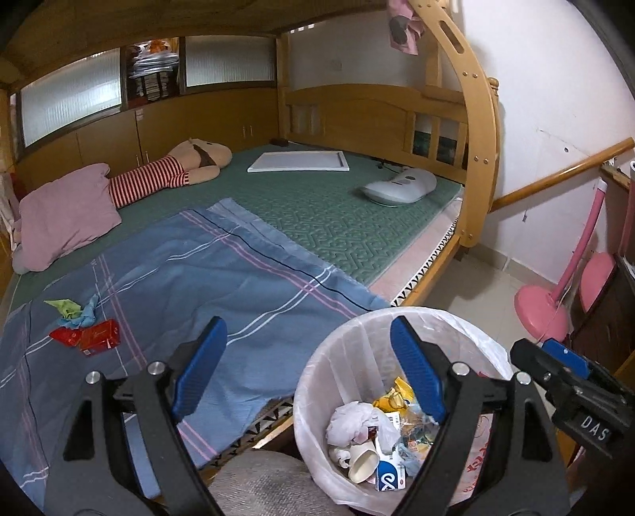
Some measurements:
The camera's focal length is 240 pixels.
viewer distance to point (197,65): 1.083 meters
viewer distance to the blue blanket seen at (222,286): 0.463 meters
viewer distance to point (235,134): 1.492 meters
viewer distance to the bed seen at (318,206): 0.768 meters
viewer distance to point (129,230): 0.694 meters
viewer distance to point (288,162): 1.217 meters
